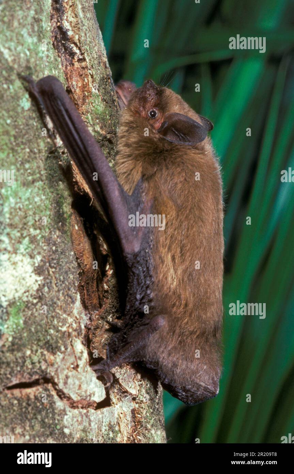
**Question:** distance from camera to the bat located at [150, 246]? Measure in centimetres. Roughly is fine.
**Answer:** around 17 centimetres

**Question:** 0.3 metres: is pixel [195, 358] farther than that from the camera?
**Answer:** no

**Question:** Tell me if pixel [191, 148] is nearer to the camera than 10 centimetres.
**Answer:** no

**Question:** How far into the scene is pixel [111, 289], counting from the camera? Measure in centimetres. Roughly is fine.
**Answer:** around 17 centimetres

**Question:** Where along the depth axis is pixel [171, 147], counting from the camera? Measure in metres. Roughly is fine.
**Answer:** around 0.18 metres

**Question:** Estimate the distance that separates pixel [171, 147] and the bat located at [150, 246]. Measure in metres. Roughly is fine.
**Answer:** around 0.03 metres

